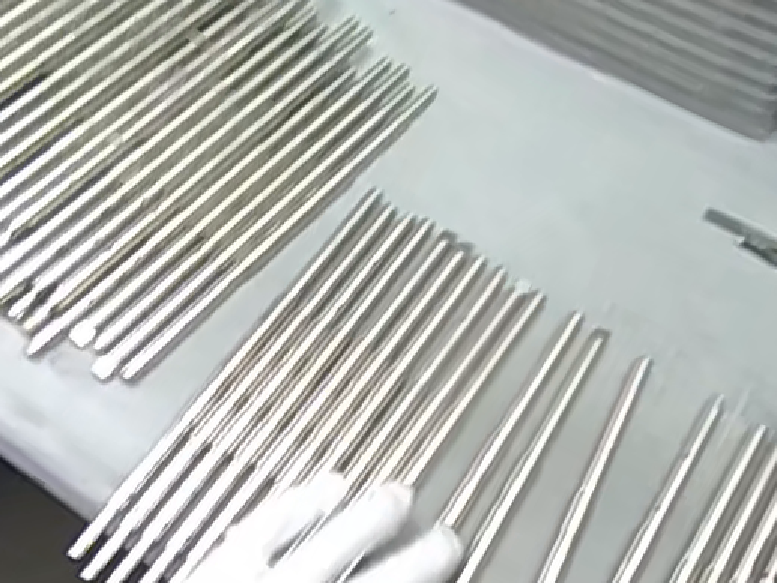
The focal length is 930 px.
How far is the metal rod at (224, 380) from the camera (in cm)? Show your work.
Edges: (378, 199), (73, 560)
True size ≈ 20.7 cm
Size in the image = √((378 − 73)² + (560 − 199)²) = 473 px
Distance = focal length × true size ÷ size in the image = 930 × 20.7 ÷ 473 = 40.7 cm
